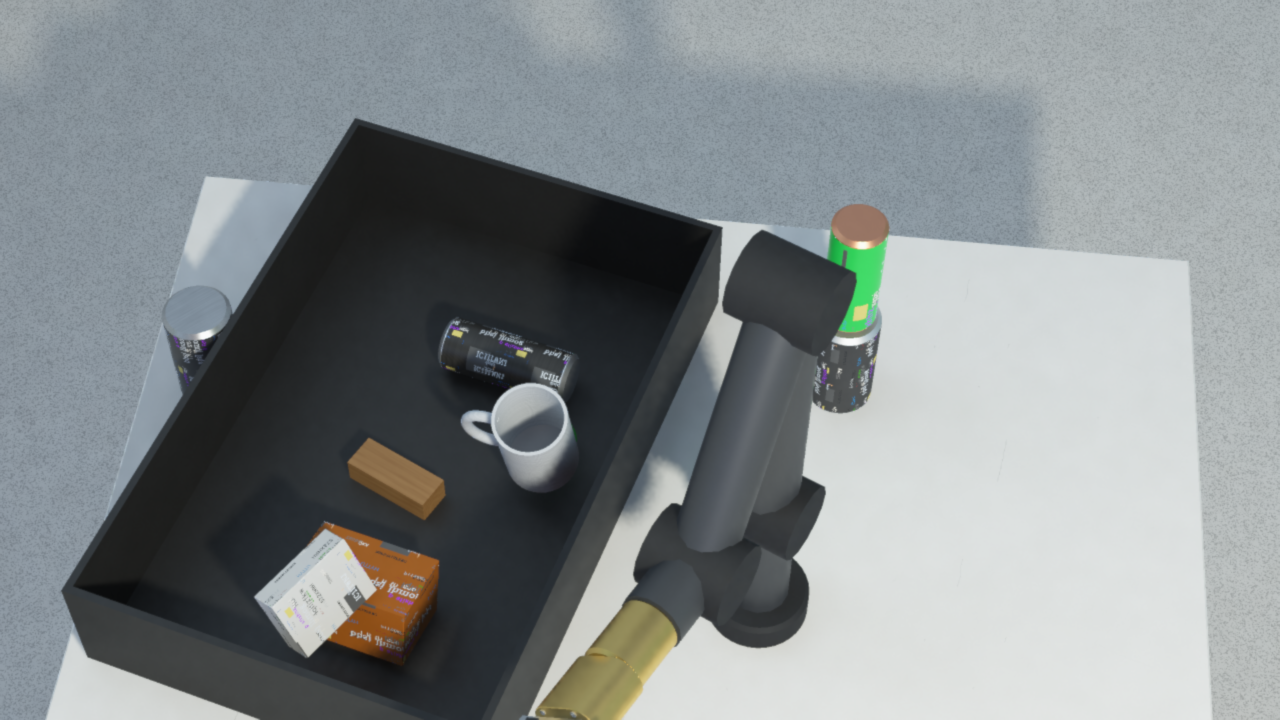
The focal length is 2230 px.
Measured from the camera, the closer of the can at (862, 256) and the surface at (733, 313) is the surface at (733, 313).
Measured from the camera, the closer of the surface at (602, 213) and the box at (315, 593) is the box at (315, 593).
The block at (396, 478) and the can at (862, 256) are 0.49 m apart.
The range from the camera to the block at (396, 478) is 2.13 m.
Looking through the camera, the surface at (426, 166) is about 2.29 m away.
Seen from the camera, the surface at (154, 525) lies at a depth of 2.09 m.
